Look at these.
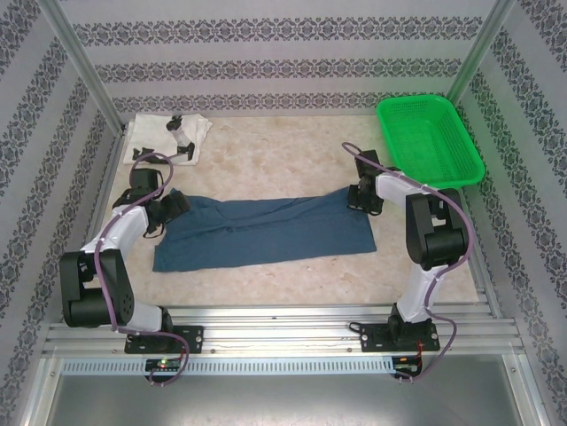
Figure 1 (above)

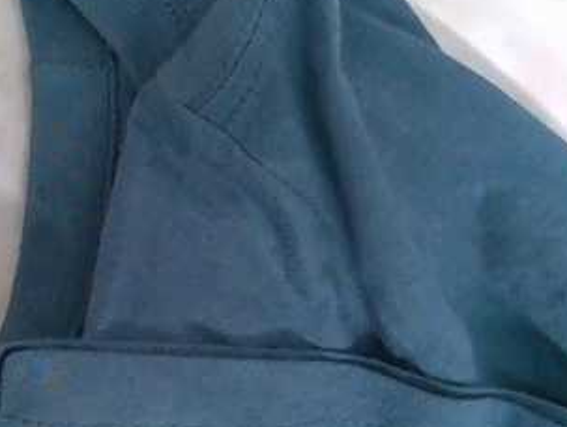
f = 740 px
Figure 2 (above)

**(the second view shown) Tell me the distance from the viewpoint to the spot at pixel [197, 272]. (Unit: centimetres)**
15.1 centimeters

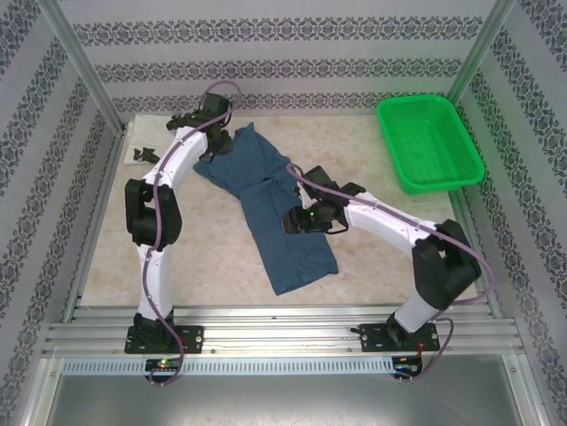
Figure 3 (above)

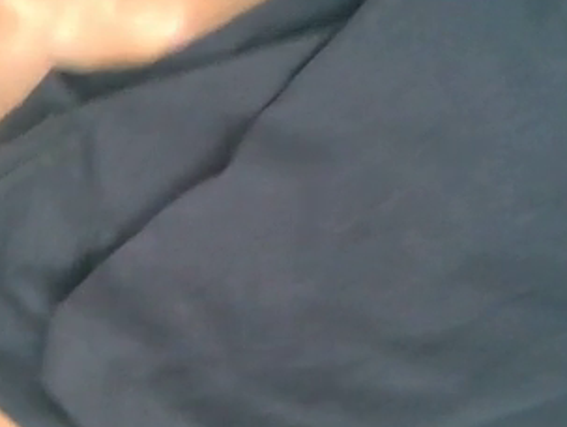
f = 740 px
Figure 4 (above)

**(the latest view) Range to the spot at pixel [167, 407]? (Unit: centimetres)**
21.8 centimeters

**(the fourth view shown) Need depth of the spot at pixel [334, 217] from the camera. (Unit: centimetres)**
22.8 centimeters

